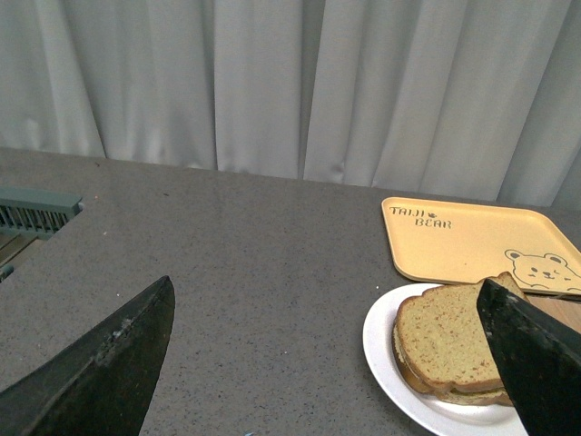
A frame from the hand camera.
Camera-to-point at (472,178) range, in centimetres? Leave out the unit.
71.3
Work out how far the point at (60,27) is from the camera's viewpoint. [centimetres] Leave out the unit.
65.0
Can you tell how far the point at (293,35) is from the camera, in centimetres? Leave out the unit.
60.7
What depth would a depth sensor at the camera report for the point at (307,409), in centimetres? Leave out the unit.
35.1
